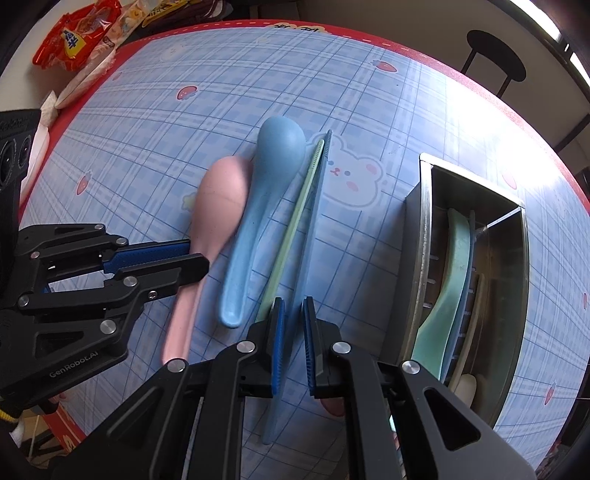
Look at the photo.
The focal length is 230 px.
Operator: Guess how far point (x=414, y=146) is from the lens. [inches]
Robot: 6.1 in
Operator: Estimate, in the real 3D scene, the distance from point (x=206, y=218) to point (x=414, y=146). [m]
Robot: 0.167 m
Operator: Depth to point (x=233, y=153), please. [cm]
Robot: 16.0 cm
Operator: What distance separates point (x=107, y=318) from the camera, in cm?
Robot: 6.4 cm
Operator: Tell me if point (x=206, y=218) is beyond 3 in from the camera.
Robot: Yes
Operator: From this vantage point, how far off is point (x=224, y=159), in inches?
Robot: 5.4 in
